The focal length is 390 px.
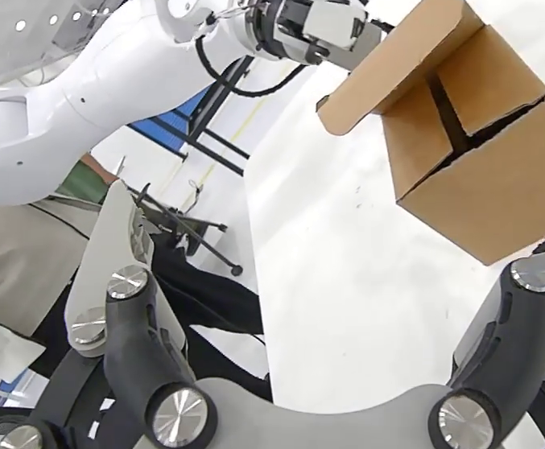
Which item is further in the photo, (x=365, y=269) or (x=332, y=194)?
(x=332, y=194)

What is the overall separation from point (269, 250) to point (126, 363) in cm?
40.4

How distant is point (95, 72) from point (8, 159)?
13.4 centimetres

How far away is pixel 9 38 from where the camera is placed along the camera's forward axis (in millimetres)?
4682

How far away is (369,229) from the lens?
32.9cm

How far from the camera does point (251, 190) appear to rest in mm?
637

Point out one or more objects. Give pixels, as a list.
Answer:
- carton (479,146)

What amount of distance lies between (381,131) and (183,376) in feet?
1.145

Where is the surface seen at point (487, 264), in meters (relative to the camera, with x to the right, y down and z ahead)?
(0.120, 0.026, 0.213)

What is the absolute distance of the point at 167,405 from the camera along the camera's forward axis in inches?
2.68

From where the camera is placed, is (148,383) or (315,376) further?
(315,376)

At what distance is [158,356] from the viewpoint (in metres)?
0.081

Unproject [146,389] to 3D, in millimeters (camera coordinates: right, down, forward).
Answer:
(-21, 28, 75)

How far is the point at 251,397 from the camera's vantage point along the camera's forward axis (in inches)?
2.72

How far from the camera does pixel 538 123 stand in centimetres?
14.4

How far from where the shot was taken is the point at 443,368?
0.713 feet

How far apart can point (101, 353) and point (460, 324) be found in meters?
0.191
